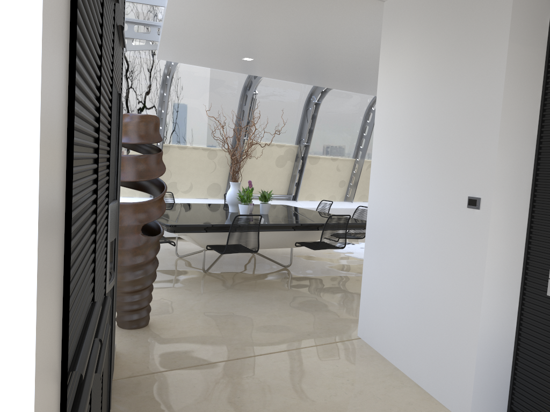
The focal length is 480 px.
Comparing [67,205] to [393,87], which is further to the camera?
[393,87]

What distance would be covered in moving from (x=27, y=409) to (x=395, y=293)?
3.29m

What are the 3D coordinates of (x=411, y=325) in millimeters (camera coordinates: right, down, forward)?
(991, 870, 3454)

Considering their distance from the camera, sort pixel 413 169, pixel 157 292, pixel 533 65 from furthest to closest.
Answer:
pixel 157 292
pixel 413 169
pixel 533 65

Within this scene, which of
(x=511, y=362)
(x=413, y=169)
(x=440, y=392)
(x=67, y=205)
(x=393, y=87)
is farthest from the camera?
(x=393, y=87)

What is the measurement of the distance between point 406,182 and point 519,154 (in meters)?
0.94

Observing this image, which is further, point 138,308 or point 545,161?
point 138,308

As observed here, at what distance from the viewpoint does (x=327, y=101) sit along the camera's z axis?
9.95 meters

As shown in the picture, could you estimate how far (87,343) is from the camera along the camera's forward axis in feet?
3.77

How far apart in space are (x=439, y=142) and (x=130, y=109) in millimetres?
6247

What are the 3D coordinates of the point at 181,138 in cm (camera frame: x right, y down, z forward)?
(-173, -126, 881)

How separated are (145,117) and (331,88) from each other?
5.19 metres

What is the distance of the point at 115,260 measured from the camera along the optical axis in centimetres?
251

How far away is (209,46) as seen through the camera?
5.95 m

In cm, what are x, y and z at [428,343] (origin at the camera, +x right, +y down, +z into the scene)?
(105, 94, 325)

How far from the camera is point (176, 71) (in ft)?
26.9

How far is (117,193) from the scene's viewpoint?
248 cm

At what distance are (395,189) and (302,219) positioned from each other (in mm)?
2820

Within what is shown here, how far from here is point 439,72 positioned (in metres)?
3.25

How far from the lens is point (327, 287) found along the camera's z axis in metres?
5.91

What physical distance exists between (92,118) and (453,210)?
7.87 feet

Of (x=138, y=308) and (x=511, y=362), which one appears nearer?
(x=511, y=362)

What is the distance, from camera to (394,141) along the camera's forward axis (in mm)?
3780
